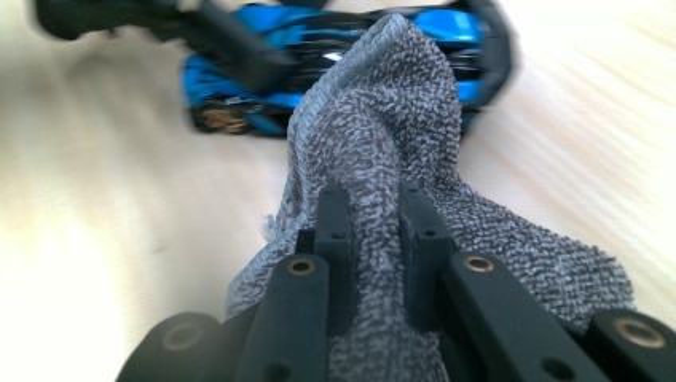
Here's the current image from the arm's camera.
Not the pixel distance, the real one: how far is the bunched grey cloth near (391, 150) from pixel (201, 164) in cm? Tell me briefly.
Straight line: 10.4 centimeters.
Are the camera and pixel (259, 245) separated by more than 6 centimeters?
Yes.
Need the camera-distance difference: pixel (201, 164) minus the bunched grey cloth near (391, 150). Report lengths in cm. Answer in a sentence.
It's 7.0 centimeters deeper.
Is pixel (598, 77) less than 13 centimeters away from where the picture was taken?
No.
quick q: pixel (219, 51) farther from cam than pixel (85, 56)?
No.
